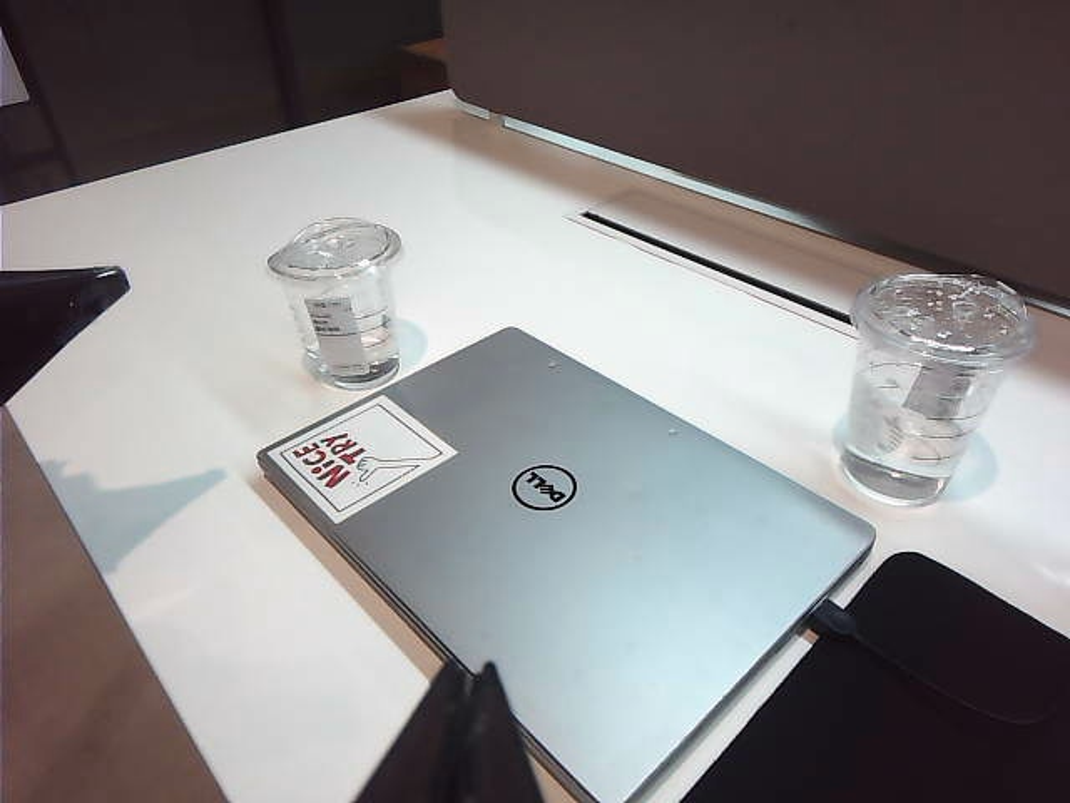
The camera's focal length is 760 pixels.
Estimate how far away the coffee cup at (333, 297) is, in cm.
57.6
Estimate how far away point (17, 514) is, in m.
0.49
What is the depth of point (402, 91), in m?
3.08
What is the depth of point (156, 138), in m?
2.50
